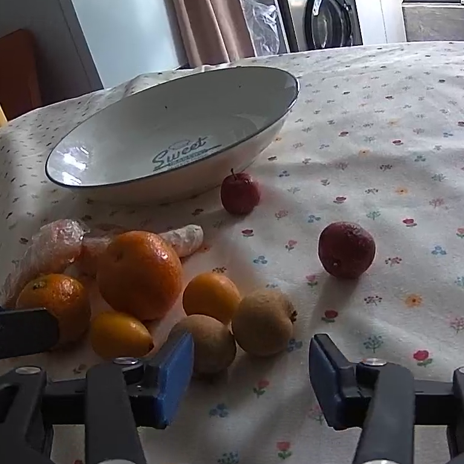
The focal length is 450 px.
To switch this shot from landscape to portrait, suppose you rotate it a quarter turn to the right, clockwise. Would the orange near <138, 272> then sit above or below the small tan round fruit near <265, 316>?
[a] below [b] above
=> b
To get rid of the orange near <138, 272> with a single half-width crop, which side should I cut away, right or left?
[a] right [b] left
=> b
